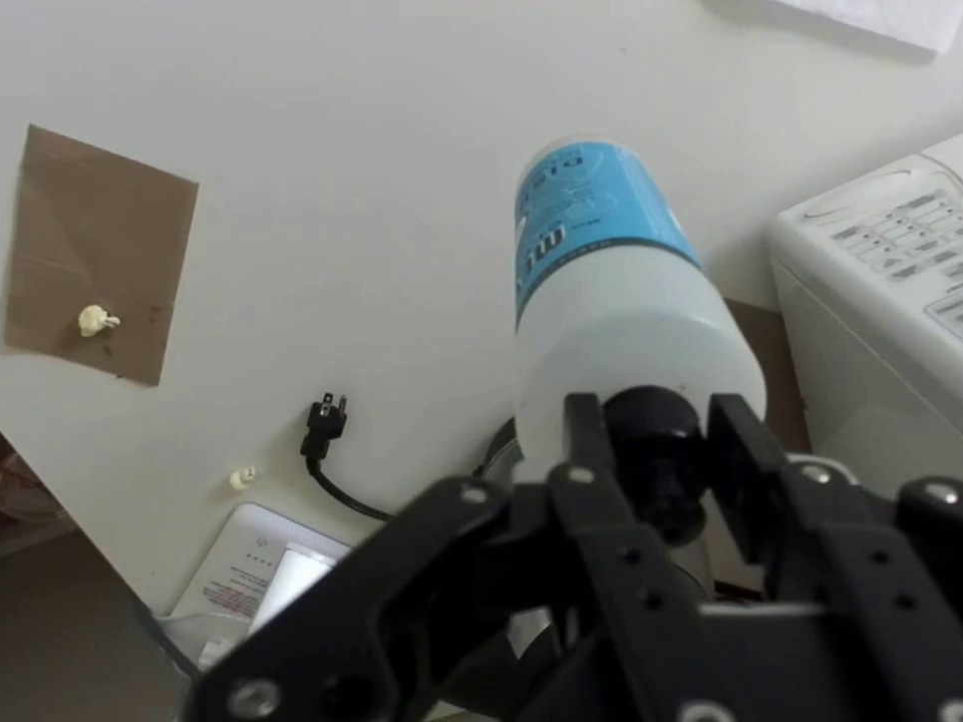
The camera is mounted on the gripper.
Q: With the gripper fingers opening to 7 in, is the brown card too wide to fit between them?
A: No
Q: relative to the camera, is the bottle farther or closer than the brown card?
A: Closer
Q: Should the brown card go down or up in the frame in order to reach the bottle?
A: Down
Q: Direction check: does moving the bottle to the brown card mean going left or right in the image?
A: Left
